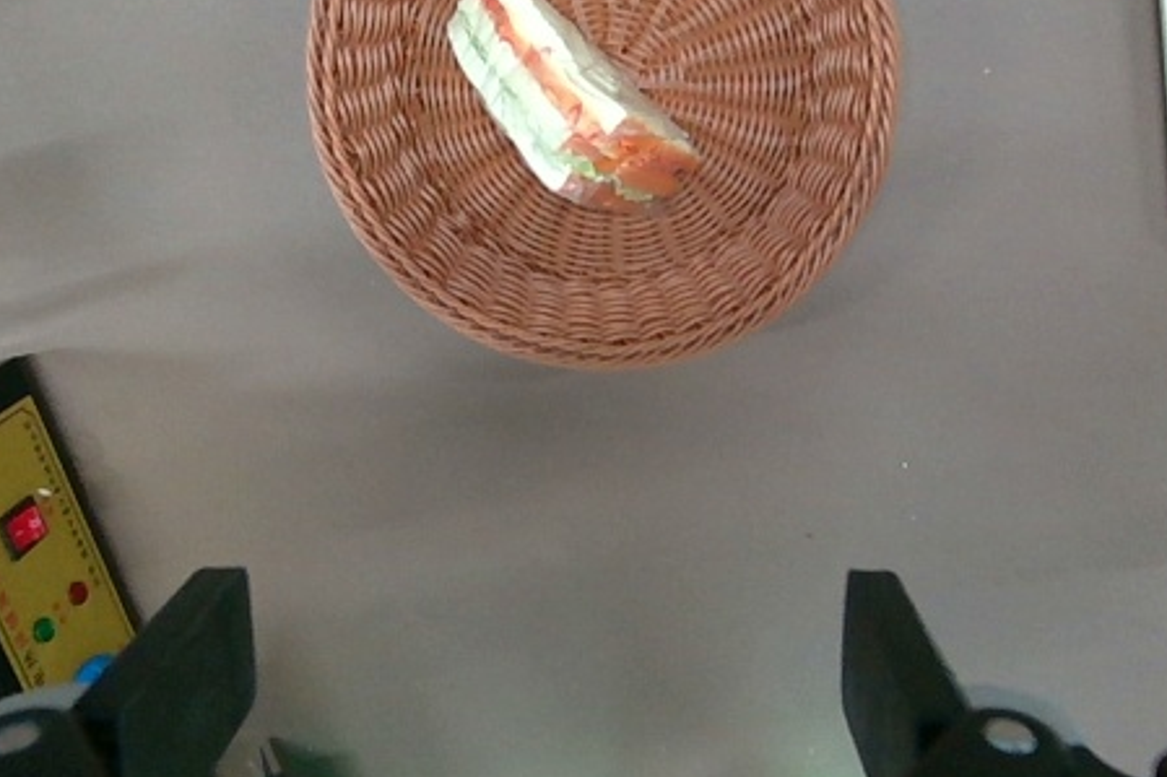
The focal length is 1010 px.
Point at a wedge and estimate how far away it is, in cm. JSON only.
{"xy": [567, 94], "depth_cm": 44.5}
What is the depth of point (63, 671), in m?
0.575
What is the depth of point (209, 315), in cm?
59.4
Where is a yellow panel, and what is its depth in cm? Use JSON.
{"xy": [14, 536], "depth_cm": 55.6}
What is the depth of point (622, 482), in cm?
61.8
